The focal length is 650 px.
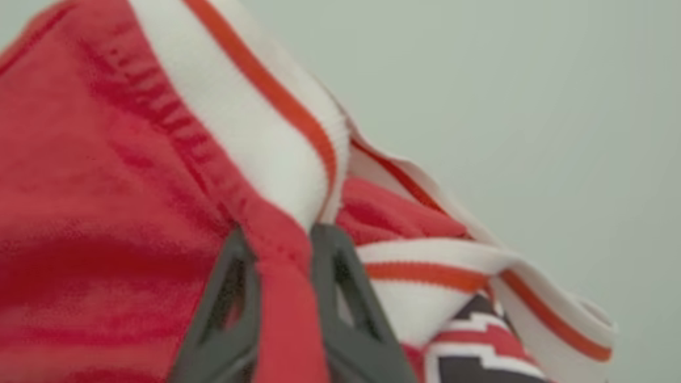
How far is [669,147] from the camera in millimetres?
541

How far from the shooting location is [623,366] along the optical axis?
600 mm

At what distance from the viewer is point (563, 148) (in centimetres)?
52.9

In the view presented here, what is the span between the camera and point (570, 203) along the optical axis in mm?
545

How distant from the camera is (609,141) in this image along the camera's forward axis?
0.534m

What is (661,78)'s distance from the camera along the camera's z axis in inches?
20.54

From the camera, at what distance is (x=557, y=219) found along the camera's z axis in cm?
54.8
